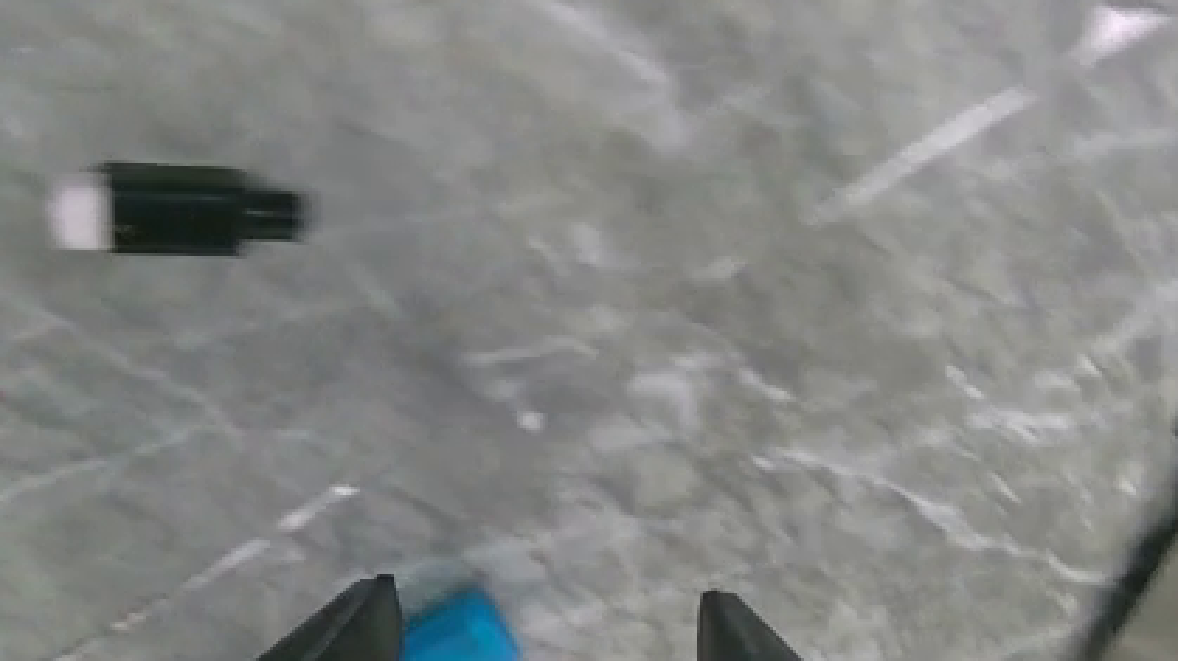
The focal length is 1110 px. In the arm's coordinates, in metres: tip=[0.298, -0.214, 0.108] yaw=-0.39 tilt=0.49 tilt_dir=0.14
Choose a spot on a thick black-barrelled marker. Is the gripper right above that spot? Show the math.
Thick black-barrelled marker: at (105, 209)
Where the gripper would land: (365, 298)
Offset right in the image ≈ -0.043 m
Offset up in the image ≈ 0.028 m
Image right, in the arm's axes = (cos(yaw), sin(yaw)) = (cos(-0.39), sin(-0.39)) = (0.925, -0.380)
Image up, in the arm's axes = (-sin(yaw), cos(yaw)) = (0.380, 0.925)
Move = offset right × image right + offset up × image up = -0.043 × (0.925, -0.380) + 0.028 × (0.380, 0.925) = (-0.029, 0.042) m
New position = tip + move = (0.298, -0.214) + (-0.029, 0.042) = (0.269, -0.172) m
Length of the move = √((-0.029)² + 0.042²) = 0.051 m
Lined up (within 0.02 m)? 0.051 ≥ 0.02, so no
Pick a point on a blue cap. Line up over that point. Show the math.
Blue cap: at (462, 645)
Where the gripper would land: (365, 298)
Offset right in the image ≈ 0.009 m
Offset up in the image ≈ -0.086 m
Image right, in the arm's axes = (cos(yaw), sin(yaw)) = (cos(-0.39), sin(-0.39)) = (0.925, -0.380)
Image up, in the arm's axes = (-sin(yaw), cos(yaw)) = (0.380, 0.925)
Move = offset right × image right + offset up × image up = 0.009 × (0.925, -0.380) + (-0.086) × (0.380, 0.925) = (-0.024, -0.083) m
New position = tip + move = (0.298, -0.214) + (-0.024, -0.083) = (0.274, -0.297) m
Length of the move = √((-0.024)² + (-0.083)²) = 0.086 m
Lined up before moving (within 0.02 m)? 0.086 ≥ 0.02, so no
